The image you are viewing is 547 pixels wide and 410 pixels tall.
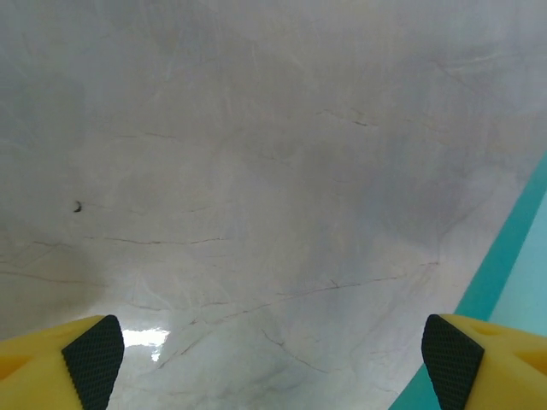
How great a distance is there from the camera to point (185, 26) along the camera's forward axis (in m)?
0.101

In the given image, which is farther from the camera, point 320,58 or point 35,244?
point 320,58

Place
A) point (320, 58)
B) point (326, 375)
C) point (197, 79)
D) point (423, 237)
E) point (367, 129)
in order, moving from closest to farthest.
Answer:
point (197, 79), point (320, 58), point (367, 129), point (326, 375), point (423, 237)

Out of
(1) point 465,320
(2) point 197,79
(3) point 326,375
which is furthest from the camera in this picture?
(3) point 326,375

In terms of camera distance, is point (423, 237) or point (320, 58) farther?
point (423, 237)

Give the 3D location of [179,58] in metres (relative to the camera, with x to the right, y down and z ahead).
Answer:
(-0.027, -0.045, 0.102)

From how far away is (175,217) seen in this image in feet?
0.368

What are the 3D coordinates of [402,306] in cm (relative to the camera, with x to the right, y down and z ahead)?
(8.5, 6.3, 21.0)

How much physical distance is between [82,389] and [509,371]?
8.9cm

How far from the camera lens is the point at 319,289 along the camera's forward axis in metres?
0.161

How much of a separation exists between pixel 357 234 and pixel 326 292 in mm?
33

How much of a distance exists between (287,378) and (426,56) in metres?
0.176

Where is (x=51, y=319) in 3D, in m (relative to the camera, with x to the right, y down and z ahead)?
(-0.063, 0.033, 0.097)

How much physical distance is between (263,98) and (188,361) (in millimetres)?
103

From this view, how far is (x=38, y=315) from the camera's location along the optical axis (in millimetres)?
95

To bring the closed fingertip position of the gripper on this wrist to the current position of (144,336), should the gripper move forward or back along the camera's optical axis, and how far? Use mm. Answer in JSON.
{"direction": "forward", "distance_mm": 22}

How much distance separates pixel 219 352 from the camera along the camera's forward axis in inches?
5.31

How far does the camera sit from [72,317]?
100 mm

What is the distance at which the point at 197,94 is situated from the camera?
108mm

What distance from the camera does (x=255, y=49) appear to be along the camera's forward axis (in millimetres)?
116

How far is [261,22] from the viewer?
115 millimetres

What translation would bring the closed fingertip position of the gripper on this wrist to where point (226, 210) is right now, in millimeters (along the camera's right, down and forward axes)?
(-16, -34, 30)

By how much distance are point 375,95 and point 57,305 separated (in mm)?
149

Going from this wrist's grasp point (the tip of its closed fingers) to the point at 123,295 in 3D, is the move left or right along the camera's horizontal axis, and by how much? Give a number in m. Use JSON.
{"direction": "left", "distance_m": 0.048}

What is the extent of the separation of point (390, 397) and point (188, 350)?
0.170 meters

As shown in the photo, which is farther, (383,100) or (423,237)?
(423,237)

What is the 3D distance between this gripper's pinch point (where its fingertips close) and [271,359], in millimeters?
70
